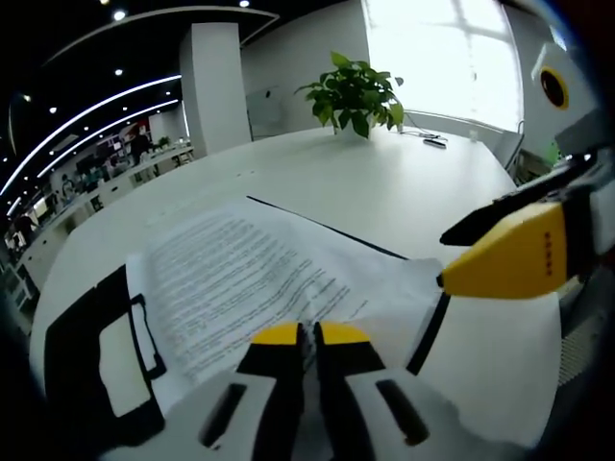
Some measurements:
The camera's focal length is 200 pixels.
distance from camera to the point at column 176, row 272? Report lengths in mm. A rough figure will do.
approx. 167 mm
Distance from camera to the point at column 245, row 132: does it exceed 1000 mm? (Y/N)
Y
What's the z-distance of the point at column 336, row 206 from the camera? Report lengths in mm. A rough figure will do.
approx. 272 mm
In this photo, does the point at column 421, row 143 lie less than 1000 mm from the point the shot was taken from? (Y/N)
Y
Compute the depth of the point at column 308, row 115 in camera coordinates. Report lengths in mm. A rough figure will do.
approx. 2527 mm
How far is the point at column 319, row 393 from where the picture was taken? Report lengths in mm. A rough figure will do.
approx. 81 mm
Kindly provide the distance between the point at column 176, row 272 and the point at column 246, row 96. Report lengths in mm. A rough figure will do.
approx. 3868 mm
